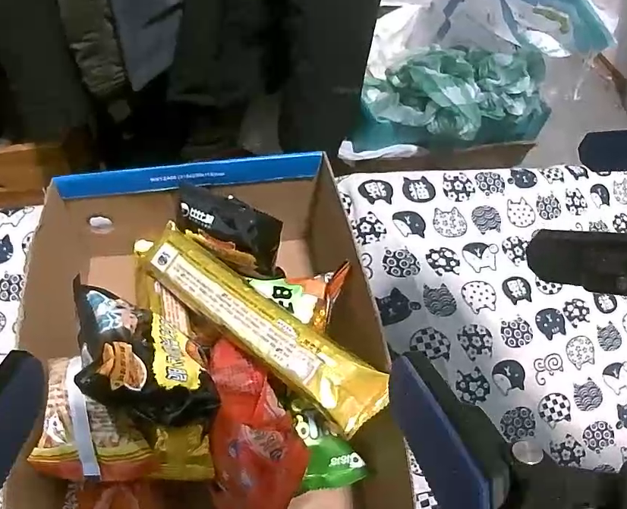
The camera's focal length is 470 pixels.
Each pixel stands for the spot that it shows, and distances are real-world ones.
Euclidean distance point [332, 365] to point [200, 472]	10.5 centimetres
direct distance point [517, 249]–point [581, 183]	16.5 centimetres
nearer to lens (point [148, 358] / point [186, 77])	point [148, 358]
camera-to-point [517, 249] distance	49.1 centimetres
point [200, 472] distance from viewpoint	25.8 centimetres
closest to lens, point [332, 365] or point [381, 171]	point [332, 365]
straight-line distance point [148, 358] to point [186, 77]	48.4 centimetres
